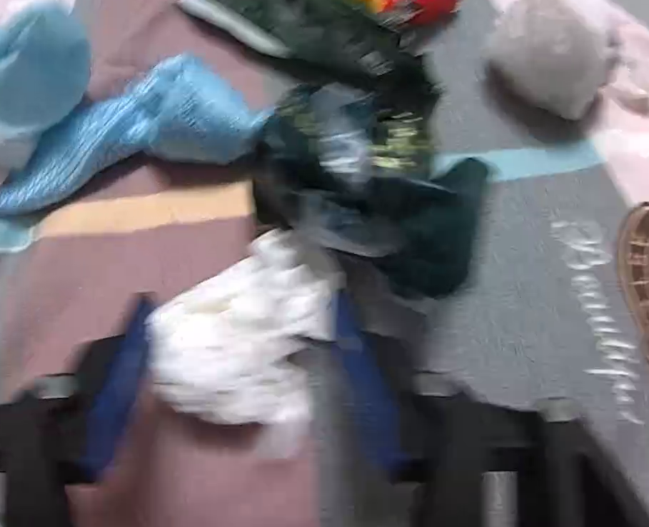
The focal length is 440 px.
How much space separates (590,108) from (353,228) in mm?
171

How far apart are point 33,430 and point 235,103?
0.129 meters

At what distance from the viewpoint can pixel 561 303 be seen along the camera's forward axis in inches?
5.94

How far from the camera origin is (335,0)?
0.158 m

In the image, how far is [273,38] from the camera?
17.9cm

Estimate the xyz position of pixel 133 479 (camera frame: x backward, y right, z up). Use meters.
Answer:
(-0.118, -0.056, -0.071)

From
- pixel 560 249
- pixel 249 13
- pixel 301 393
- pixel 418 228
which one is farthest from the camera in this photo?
pixel 249 13

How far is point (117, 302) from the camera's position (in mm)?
141

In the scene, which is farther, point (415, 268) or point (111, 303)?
point (111, 303)

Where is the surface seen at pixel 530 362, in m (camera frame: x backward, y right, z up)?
(-0.142, 0.074, -0.037)

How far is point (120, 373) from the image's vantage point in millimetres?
87

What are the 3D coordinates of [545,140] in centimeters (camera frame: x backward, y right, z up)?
(-18.2, 10.6, 5.2)

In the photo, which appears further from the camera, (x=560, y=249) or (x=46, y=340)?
(x=560, y=249)

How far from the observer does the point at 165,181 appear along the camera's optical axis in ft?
0.530

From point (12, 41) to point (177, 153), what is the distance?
7.6 centimetres

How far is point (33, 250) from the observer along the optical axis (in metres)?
0.144

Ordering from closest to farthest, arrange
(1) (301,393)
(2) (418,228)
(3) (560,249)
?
(2) (418,228) → (1) (301,393) → (3) (560,249)

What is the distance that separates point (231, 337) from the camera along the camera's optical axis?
11.3cm

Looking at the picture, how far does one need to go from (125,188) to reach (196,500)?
11.9 centimetres

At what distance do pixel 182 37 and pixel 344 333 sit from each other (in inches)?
6.92

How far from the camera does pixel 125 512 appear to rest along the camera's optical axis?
113 millimetres

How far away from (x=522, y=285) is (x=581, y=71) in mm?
95

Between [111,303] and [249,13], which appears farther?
[249,13]
